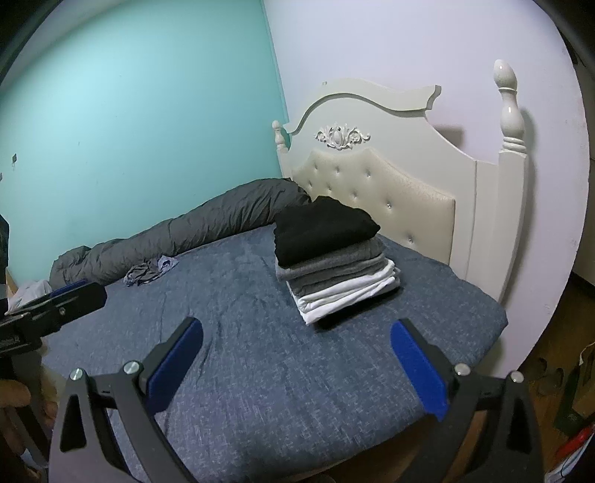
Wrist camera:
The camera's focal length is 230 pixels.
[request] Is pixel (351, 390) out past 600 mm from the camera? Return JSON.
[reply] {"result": false}
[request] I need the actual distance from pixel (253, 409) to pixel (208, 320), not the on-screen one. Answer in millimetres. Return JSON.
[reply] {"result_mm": 341}
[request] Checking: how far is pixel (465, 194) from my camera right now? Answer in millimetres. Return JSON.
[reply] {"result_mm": 433}
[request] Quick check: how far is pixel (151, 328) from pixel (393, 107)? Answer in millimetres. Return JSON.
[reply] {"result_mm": 999}
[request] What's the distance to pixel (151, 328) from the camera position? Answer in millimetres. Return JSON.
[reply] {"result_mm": 618}
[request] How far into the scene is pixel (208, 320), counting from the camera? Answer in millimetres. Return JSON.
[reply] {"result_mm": 628}
